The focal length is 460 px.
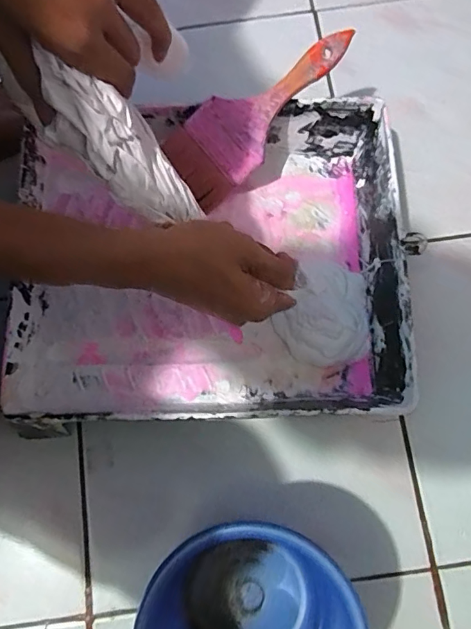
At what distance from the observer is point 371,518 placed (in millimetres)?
405

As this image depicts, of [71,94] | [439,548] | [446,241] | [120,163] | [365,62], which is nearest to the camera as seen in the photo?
[71,94]

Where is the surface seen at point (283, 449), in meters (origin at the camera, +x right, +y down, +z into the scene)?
(0.044, 0.125, 0.420)

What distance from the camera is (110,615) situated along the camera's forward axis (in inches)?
15.24

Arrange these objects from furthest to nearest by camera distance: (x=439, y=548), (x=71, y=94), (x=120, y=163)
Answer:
(x=439, y=548) > (x=120, y=163) > (x=71, y=94)

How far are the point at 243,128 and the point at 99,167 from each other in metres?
0.18

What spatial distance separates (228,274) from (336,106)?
9.27 inches

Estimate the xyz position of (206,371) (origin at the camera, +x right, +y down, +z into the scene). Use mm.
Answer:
(-26, 52, 415)

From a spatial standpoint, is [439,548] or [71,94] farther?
[439,548]

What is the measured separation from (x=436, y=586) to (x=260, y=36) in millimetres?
598

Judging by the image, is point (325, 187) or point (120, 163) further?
point (325, 187)

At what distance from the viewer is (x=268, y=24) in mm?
553

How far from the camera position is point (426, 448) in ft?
1.38

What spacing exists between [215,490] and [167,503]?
45mm

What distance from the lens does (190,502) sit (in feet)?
1.36

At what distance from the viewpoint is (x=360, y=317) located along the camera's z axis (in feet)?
1.45

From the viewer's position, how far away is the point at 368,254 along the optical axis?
45.9cm

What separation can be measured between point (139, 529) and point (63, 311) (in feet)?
0.69

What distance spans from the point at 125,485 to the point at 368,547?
0.23 metres

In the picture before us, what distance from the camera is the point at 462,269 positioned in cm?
46.2

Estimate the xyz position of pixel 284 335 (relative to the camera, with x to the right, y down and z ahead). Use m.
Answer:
(0.046, 0.021, 0.436)

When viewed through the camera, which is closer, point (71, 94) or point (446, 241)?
point (71, 94)

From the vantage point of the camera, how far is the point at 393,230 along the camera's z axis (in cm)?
41.4
